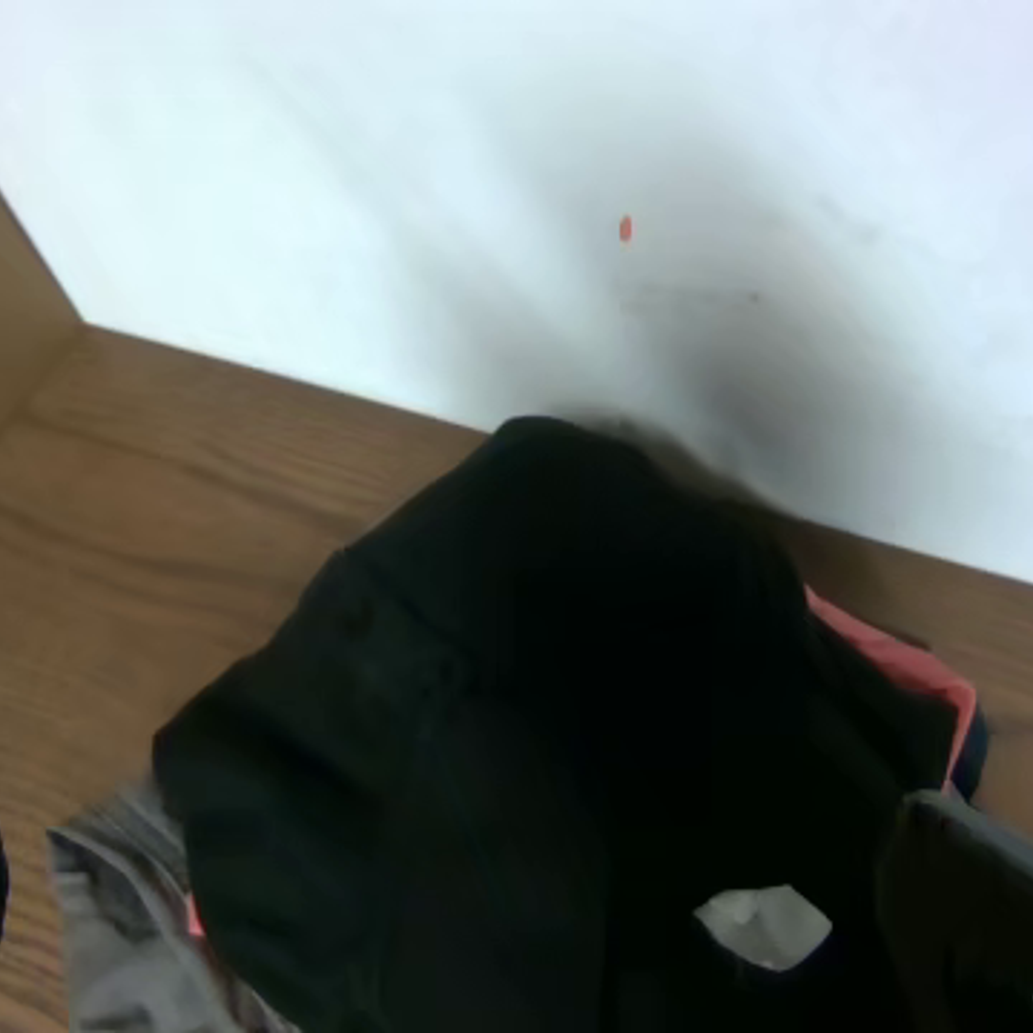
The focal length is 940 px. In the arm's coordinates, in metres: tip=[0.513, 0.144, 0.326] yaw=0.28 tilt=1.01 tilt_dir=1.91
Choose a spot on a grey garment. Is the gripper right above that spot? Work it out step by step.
Grey garment: pixel (153, 985)
Where the gripper would land: (493, 995)
Offset right in the picture: about -0.114 m
Offset up in the picture: about 0.007 m
Picture right, in the arm's axes = (cos(yaw), sin(yaw)) = (cos(0.28), sin(0.28)) = (0.961, 0.276)
Picture up, in the arm's axes = (-sin(yaw), cos(yaw)) = (-0.276, 0.961)
Move = offset right * picture right + offset up * picture up = -0.114 * (0.961, 0.276) + 0.007 * (-0.276, 0.961) = (-0.111, -0.025) m
Goal = tip + move = (0.513, 0.144) + (-0.111, -0.025) = (0.402, 0.119) m
Distance to move = sqrt((-0.111)^2 + (-0.025)^2) = 0.114 m
Lined up (within 0.02 m)? 0.114 >= 0.02, so no
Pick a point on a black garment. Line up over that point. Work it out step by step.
Black garment: pixel (555, 733)
Where the gripper would land: (493, 995)
Offset right in the picture: about 0.020 m
Offset up in the picture: about 0.073 m
Picture right, in the arm's axes = (cos(yaw), sin(yaw)) = (cos(0.28), sin(0.28)) = (0.961, 0.276)
Picture up, in the arm's axes = (-sin(yaw), cos(yaw)) = (-0.276, 0.961)
Move = offset right * picture right + offset up * picture up = 0.020 * (0.961, 0.276) + 0.073 * (-0.276, 0.961) = (-0.001, 0.076) m
Goal = tip + move = (0.513, 0.144) + (-0.001, 0.076) = (0.512, 0.220) m
Distance to move = sqrt((-0.001)^2 + 0.076^2) = 0.076 m
Lined up before moving (within 0.02 m)? 0.076 >= 0.02, so no
